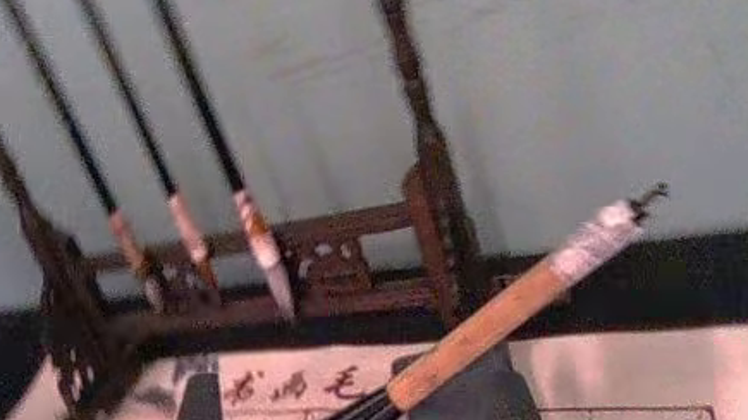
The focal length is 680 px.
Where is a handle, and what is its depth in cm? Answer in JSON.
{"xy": [600, 238], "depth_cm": 23.1}
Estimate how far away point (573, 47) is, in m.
0.388
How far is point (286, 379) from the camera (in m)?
0.415
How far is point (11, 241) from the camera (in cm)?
62.2
